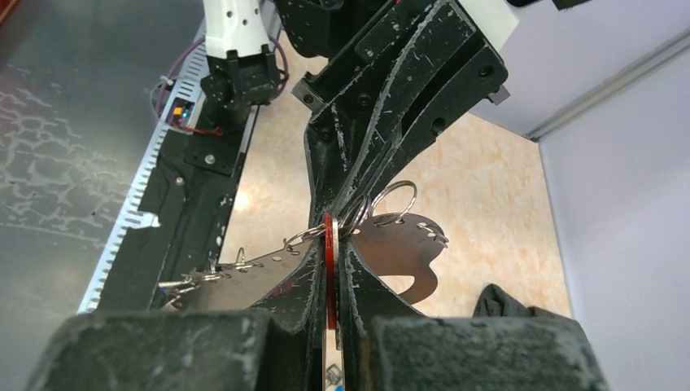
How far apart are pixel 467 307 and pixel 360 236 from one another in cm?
53.6

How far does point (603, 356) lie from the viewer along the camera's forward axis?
2.205ft

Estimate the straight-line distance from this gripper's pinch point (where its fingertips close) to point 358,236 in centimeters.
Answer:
1.1

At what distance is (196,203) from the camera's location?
19.04 inches

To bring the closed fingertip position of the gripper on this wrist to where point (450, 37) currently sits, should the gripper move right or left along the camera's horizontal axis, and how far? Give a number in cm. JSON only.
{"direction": "right", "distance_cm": 5.2}

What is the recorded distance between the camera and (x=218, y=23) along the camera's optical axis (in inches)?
15.82

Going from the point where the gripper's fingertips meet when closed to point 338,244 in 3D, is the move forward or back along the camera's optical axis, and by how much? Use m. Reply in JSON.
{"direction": "back", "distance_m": 0.020}

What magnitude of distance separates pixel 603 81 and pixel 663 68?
103 millimetres

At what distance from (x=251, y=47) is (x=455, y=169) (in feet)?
1.59

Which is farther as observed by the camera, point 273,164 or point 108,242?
point 273,164

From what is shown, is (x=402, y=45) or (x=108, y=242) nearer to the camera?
(x=402, y=45)

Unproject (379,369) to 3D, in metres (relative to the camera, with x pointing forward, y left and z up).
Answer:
(0.032, -0.003, -0.015)

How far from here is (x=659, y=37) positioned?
691 millimetres

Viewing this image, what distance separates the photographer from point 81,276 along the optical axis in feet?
1.29

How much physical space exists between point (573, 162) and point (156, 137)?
88.9cm

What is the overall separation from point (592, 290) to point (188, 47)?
89.3 cm

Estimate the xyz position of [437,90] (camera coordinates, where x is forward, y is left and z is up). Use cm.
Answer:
(16.8, -4.4, 5.1)

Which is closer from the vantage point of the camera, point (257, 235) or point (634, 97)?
point (257, 235)

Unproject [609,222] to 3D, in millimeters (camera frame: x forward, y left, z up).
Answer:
(729, -555, -52)

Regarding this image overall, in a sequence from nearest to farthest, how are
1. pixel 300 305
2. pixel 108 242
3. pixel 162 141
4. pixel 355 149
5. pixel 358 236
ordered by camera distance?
pixel 300 305 → pixel 358 236 → pixel 355 149 → pixel 108 242 → pixel 162 141

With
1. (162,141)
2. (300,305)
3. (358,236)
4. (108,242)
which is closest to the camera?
(300,305)

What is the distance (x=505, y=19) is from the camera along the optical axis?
0.573ft

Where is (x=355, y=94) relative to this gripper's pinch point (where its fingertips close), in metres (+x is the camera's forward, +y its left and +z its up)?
(0.037, -0.009, 0.075)

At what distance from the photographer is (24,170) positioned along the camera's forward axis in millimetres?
409

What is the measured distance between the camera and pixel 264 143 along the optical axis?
0.57 meters

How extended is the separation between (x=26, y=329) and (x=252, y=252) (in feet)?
0.81

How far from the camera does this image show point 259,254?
49.7cm
